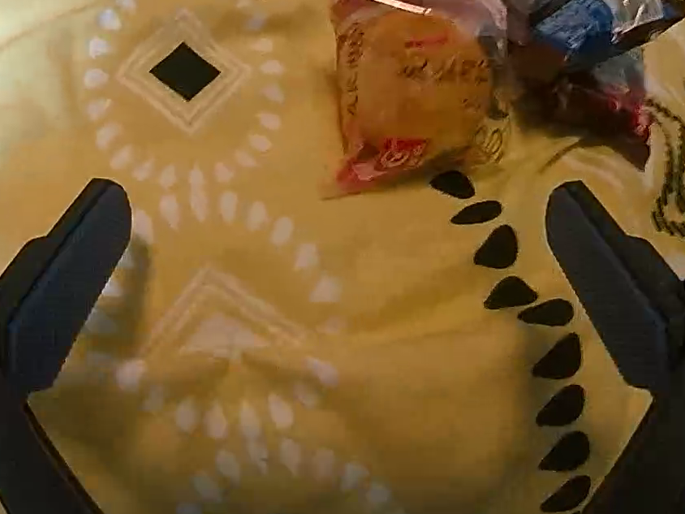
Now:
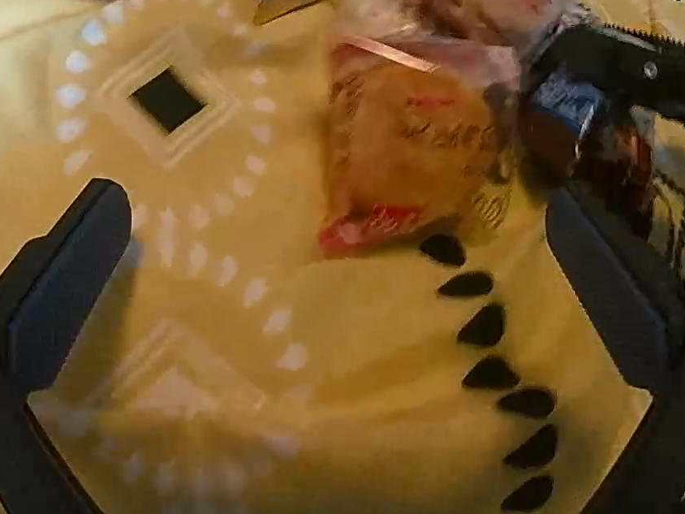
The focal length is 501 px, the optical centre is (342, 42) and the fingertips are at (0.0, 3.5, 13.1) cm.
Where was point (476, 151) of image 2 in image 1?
[473, 84]
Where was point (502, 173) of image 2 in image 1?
[500, 107]
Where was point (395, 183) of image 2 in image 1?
[402, 120]
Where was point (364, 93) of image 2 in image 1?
[365, 42]
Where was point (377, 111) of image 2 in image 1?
[379, 57]
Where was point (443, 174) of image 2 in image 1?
[444, 108]
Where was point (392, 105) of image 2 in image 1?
[392, 49]
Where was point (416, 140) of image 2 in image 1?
[417, 78]
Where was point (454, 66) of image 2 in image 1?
[445, 10]
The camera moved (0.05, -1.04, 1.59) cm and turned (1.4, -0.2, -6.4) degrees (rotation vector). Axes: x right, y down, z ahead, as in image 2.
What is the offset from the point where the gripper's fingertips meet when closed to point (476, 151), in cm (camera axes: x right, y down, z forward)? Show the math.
Match in image 1: (473, 84)
Lens distortion: too large to triangulate
Estimated depth: about 15.0 cm
Right of the camera: about 4.2 cm
Down from the camera: about 3.4 cm
From the fingertips = (right, down, depth) - fingertips = (4.2, 3.4, 15.0) - (0.0, 3.5, 13.1) = (4.2, -0.1, 1.9) cm
Is that point where the fingertips would close? no
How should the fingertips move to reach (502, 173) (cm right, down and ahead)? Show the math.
Match in image 1: (500, 107)
Lens distortion: too large to triangulate
Estimated depth: about 17.1 cm
Right of the camera: about 5.8 cm
Down from the camera: about 4.7 cm
From the fingertips = (right, down, depth) - fingertips = (5.8, 4.7, 17.1) - (0.0, 3.5, 13.1) = (5.8, 1.2, 4.0) cm
Is that point where the fingertips would close? no
